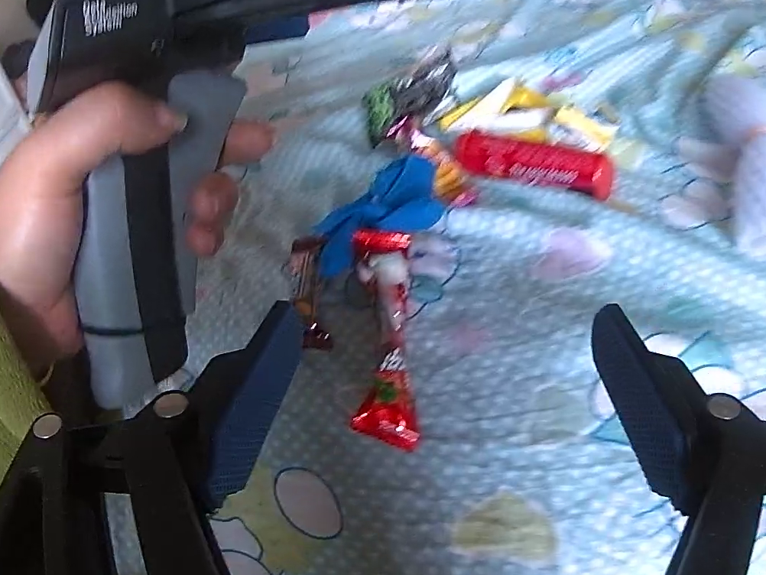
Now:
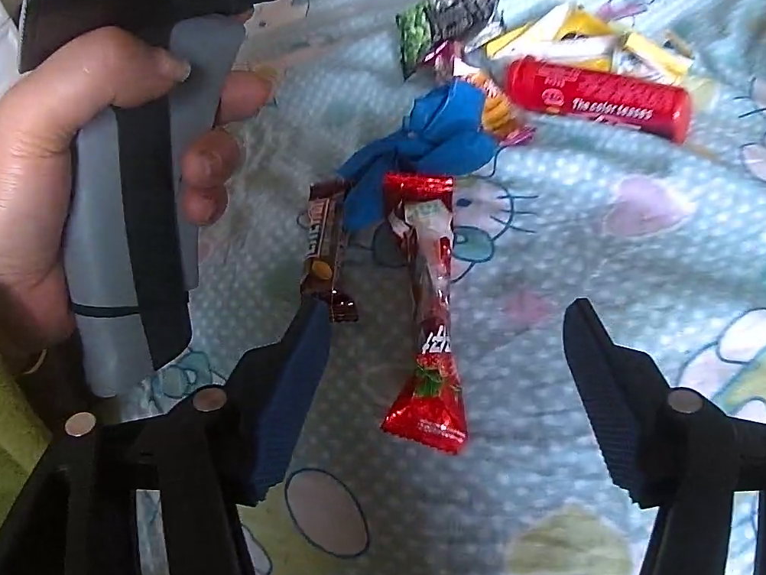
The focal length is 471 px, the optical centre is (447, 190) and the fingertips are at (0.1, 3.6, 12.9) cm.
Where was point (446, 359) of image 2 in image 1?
[401, 375]
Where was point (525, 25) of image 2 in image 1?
[475, 100]
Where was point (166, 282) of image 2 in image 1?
[166, 307]
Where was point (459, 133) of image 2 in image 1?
[414, 198]
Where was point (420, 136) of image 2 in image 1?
[382, 200]
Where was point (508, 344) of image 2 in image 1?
[453, 366]
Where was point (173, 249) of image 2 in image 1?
[172, 279]
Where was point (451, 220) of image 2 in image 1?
[407, 268]
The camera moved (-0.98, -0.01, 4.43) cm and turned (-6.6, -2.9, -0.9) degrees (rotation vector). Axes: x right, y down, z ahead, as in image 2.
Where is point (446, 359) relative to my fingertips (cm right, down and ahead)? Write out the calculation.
Same point in image 1: (401, 375)
Lens distortion: too large to triangulate
Depth ~ 13.8 cm
Right of the camera ~ 0.0 cm
Down from the camera ~ 5.2 cm
Offset = (right, down, depth) - fingertips = (0.0, 5.2, 13.8) - (0.1, 3.6, 12.9) = (-0.1, 1.6, 0.9) cm
Between the fingers? maybe
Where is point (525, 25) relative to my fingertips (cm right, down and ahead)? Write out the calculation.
Same point in image 1: (475, 100)
Lens distortion: too large to triangulate
Depth ~ 26.7 cm
Right of the camera ~ 4.7 cm
Down from the camera ~ -9.9 cm
Offset = (right, down, depth) - fingertips = (4.7, -9.9, 26.7) - (0.1, 3.6, 12.9) = (4.6, -13.5, 13.8) cm
Between the fingers? no
